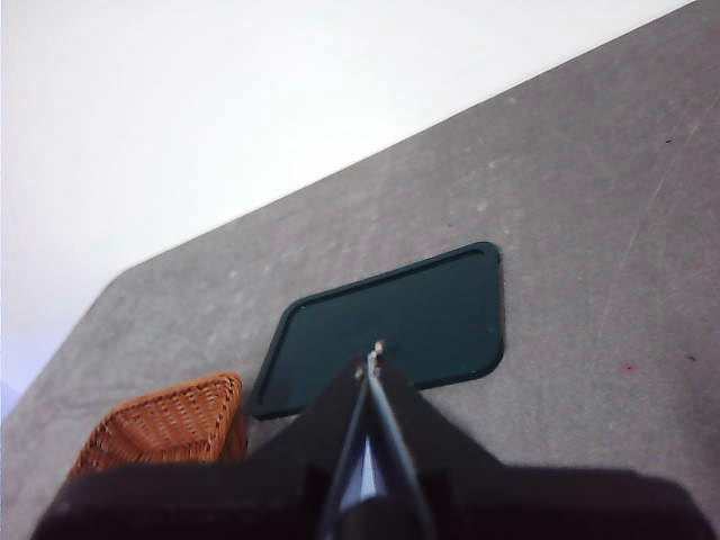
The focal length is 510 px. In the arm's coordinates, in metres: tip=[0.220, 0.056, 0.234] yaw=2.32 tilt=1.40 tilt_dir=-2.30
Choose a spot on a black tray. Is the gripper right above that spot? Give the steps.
Black tray: at (433, 308)
Spot straight below the gripper: below the image
Offset right in the image ≈ -0.036 m
Offset up in the image ≈ 0.285 m
Image right, in the arm's axes = (cos(yaw), sin(yaw)) = (cos(2.32), sin(2.32)) = (-0.681, 0.732)
Image up, in the arm's axes = (-sin(yaw), cos(yaw)) = (-0.732, -0.681)
Move = offset right × image right + offset up × image up = -0.036 × (-0.681, 0.732) + 0.285 × (-0.732, -0.681) = (-0.184, -0.220) m
New position = tip + move = (0.220, 0.056) + (-0.184, -0.220) = (0.036, -0.164) m
Distance to move = √((-0.184)² + (-0.220)²) = 0.287 m
Lined up (within 0.02 m)? 0.287 ≥ 0.02, so no
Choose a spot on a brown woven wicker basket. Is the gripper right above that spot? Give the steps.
Brown woven wicker basket: at (191, 421)
Spot straight below the gripper: below the image
Offset right in the image ≈ -0.301 m
Offset up in the image ≈ 0.251 m
Image right, in the arm's axes = (cos(yaw), sin(yaw)) = (cos(2.32), sin(2.32)) = (-0.681, 0.732)
Image up, in the arm's axes = (-sin(yaw), cos(yaw)) = (-0.732, -0.681)
Move = offset right × image right + offset up × image up = -0.301 × (-0.681, 0.732) + 0.251 × (-0.732, -0.681) = (0.021, -0.391) m
New position = tip + move = (0.220, 0.056) + (0.021, -0.391) = (0.241, -0.335) m
Distance to move = √(0.021² + (-0.391)²) = 0.392 m
Lined up (within 0.02 m)? 0.392 ≥ 0.02, so no
